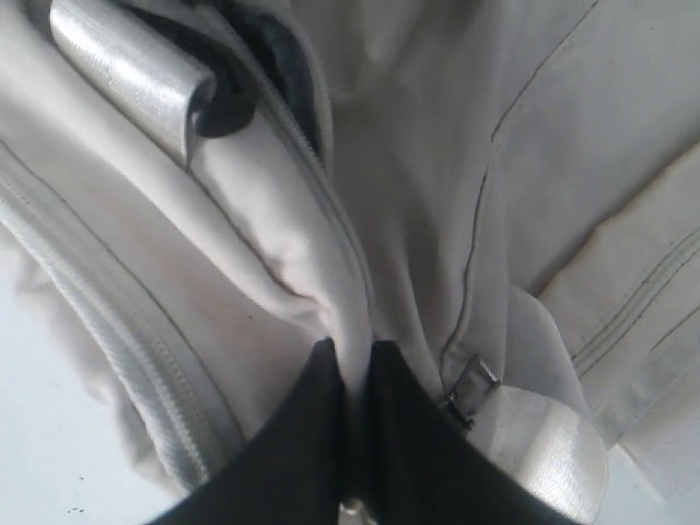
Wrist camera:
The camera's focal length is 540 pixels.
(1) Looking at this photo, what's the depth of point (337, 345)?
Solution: approximately 0.110 metres
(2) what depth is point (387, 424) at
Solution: approximately 0.085 metres
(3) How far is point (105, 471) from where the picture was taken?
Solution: approximately 0.303 metres
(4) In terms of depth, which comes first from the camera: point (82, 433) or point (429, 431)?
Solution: point (429, 431)
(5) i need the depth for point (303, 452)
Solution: approximately 0.075 metres
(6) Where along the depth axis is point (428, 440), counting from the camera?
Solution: approximately 0.079 metres
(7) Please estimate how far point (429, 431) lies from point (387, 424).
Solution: approximately 0.007 metres
